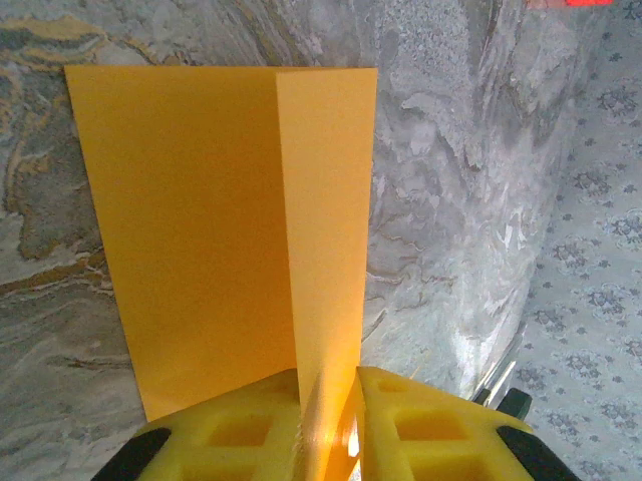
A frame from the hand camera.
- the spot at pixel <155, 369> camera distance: 9.3 centimeters
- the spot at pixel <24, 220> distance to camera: 6.8 centimeters
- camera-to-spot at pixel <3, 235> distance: 6.7 centimeters
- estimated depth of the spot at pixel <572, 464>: 67.2 centimeters
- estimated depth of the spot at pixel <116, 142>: 6.9 centimeters
